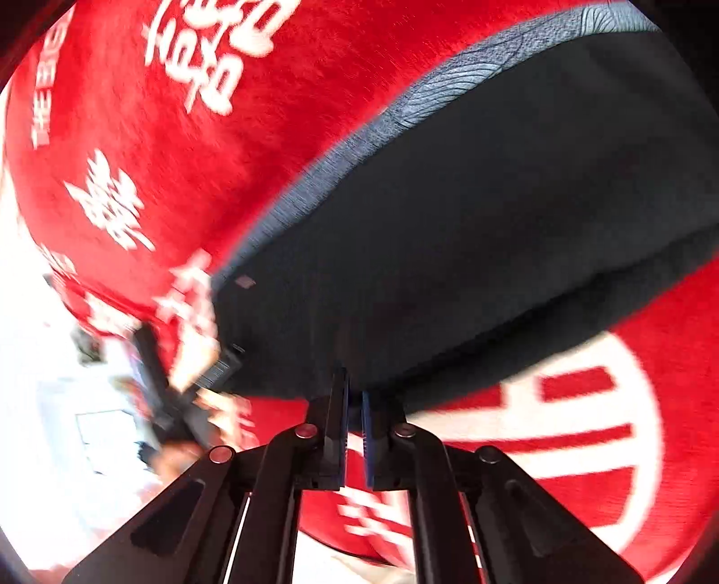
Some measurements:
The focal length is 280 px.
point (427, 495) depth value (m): 0.05
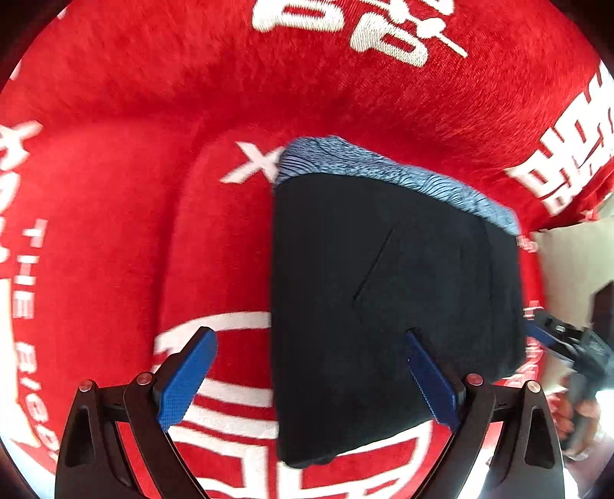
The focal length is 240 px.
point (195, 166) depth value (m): 0.20
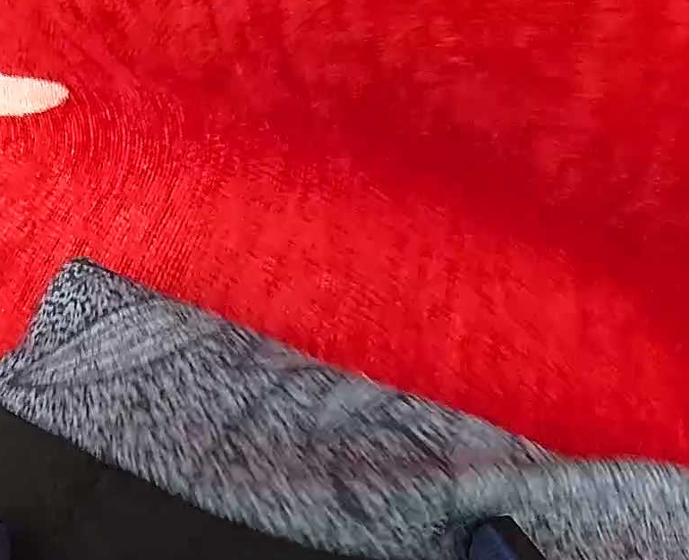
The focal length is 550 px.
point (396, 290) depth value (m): 0.16
